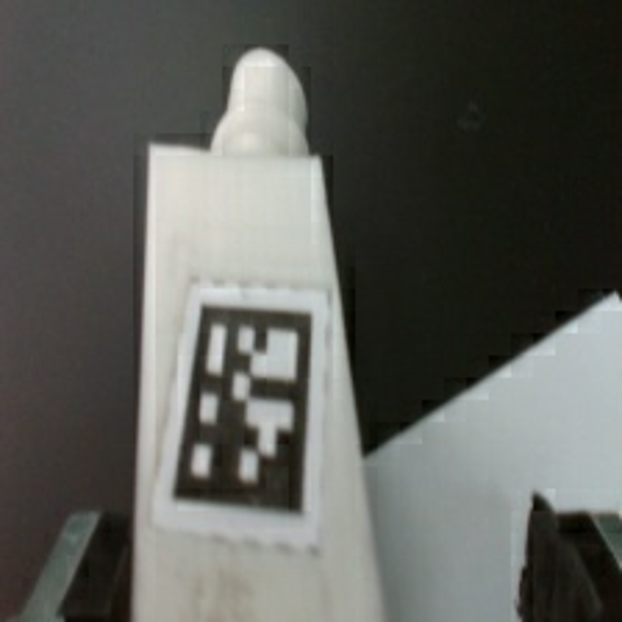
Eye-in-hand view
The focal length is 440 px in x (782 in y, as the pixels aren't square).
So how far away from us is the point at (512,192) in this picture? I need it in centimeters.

It's 13.1 cm away.

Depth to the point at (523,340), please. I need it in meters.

Roughly 0.115 m from the viewpoint.

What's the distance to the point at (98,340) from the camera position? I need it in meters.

It's roughly 0.117 m from the lens.

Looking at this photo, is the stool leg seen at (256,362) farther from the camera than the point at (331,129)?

nope

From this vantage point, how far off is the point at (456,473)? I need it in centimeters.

I'd say 10.4 cm.

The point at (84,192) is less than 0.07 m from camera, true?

nope

